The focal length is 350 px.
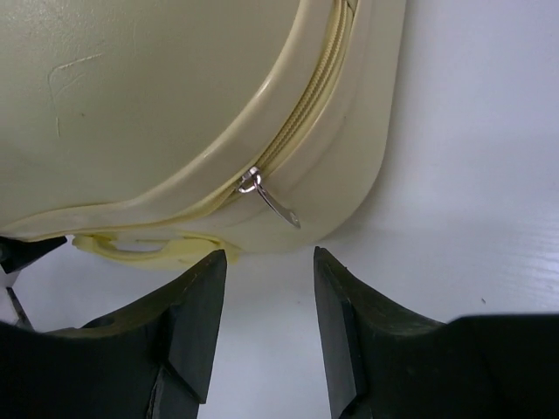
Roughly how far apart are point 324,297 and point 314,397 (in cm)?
12.5

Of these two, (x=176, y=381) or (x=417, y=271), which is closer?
(x=176, y=381)

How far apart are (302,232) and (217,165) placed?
87 millimetres

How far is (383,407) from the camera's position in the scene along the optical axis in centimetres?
6.0

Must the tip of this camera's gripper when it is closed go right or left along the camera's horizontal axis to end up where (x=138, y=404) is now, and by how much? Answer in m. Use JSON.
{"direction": "left", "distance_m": 0.022}

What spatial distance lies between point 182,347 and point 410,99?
0.242m

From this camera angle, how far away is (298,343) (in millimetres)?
235

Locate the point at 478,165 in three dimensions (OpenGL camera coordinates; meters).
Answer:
(0.119, 0.028, -0.207)

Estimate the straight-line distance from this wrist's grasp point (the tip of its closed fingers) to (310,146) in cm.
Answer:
5.2

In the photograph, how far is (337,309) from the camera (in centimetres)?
9.2

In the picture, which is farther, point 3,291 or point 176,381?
point 3,291

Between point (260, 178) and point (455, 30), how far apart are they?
212 mm

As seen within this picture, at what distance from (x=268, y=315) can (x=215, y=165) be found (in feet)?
0.502

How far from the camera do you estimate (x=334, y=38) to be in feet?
0.442

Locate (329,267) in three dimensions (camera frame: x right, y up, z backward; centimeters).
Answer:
(1.7, -1.9, -11.8)

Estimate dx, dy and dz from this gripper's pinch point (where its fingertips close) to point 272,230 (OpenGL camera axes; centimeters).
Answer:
(0.0, 0.9, -5.7)

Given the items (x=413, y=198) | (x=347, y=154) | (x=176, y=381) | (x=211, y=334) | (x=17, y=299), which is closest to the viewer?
(x=176, y=381)

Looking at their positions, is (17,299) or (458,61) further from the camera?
(17,299)

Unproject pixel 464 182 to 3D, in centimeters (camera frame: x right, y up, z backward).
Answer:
(11.1, 1.8, -20.8)

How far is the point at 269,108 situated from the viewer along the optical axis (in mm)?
133

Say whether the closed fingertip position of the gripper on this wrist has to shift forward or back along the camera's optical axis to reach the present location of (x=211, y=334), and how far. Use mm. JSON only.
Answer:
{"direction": "back", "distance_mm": 28}

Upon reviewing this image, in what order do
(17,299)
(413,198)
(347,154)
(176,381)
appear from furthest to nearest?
(17,299) → (413,198) → (347,154) → (176,381)

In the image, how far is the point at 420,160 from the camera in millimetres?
233

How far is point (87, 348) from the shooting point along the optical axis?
46mm

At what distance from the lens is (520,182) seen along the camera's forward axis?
189 mm

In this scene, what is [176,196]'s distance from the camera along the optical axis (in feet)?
0.510

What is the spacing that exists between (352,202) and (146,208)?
0.379ft
